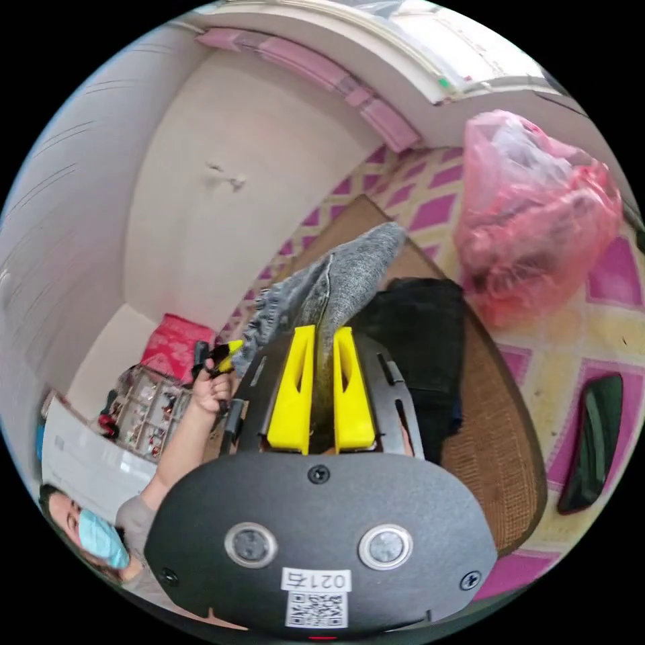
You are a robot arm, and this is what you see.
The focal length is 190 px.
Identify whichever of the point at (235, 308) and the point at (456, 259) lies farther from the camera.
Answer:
the point at (235, 308)
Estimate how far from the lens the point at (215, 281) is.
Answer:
2.03 metres
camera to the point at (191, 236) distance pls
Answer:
1.58 metres
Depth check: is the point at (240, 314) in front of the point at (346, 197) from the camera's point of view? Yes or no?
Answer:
no
